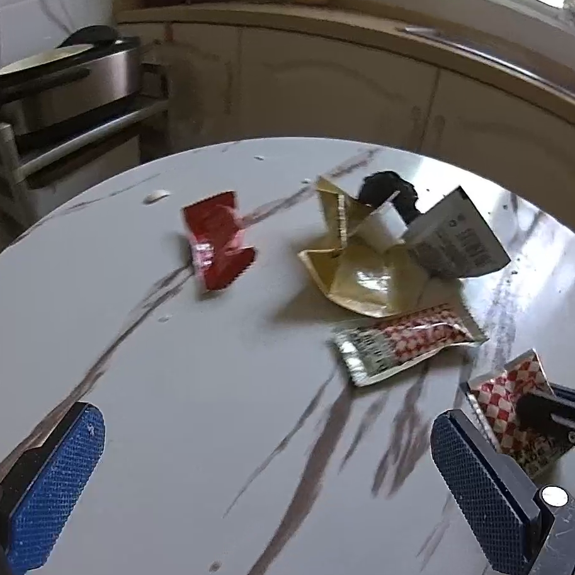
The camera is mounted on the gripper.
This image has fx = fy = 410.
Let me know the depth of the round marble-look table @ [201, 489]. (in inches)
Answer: Close to 6.4 inches.
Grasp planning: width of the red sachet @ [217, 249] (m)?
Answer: I'd put it at 0.036 metres.
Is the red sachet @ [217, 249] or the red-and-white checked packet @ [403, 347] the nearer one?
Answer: It's the red-and-white checked packet.
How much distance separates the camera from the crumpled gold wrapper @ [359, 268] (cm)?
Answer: It's about 25.7 centimetres away.
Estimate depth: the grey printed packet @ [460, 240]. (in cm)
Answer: Around 23.6 centimetres.
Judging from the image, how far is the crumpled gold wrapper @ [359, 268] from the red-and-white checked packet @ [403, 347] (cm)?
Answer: Approximately 6.4 centimetres.
